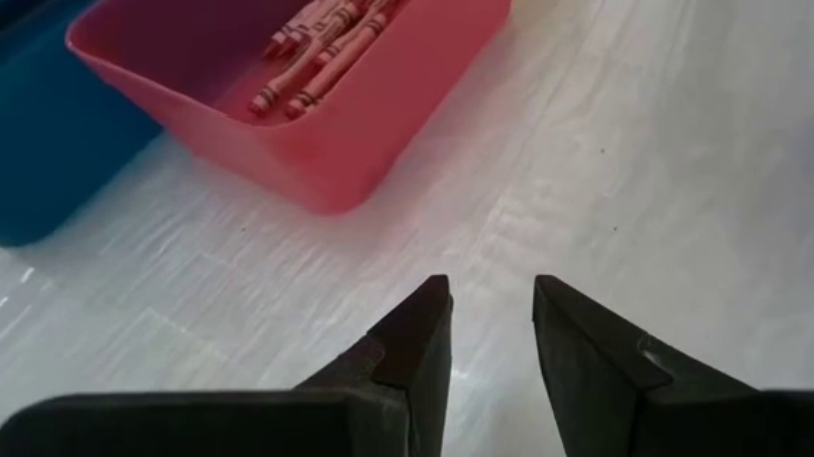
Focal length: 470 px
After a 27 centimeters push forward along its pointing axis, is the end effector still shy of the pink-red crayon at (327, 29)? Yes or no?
No.

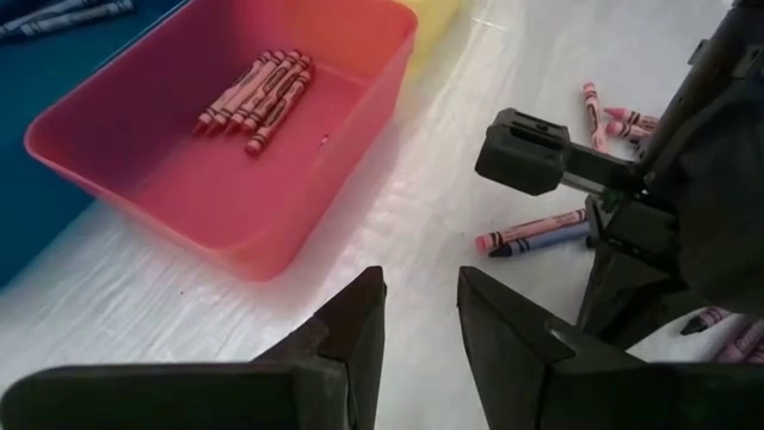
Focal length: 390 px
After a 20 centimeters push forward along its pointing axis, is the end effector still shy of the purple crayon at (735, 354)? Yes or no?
No.

